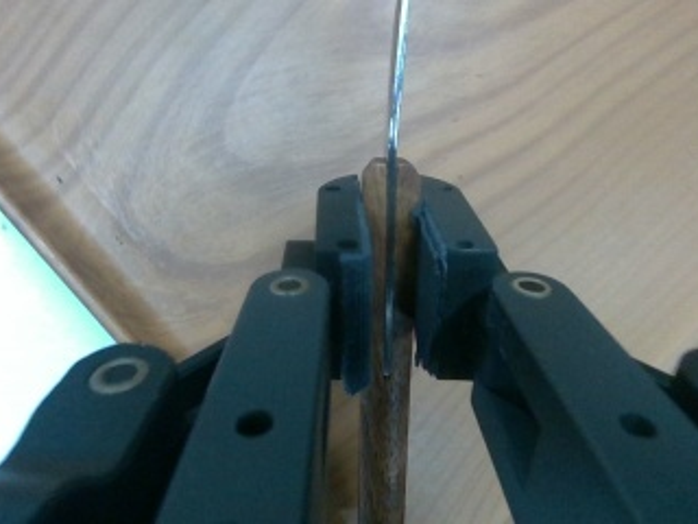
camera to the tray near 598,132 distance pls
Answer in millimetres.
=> 145
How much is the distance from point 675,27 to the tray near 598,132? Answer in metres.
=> 0.045
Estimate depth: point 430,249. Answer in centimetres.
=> 8.7
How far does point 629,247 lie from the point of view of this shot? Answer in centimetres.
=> 14.8
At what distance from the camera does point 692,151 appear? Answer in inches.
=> 6.0
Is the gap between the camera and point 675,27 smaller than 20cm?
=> yes
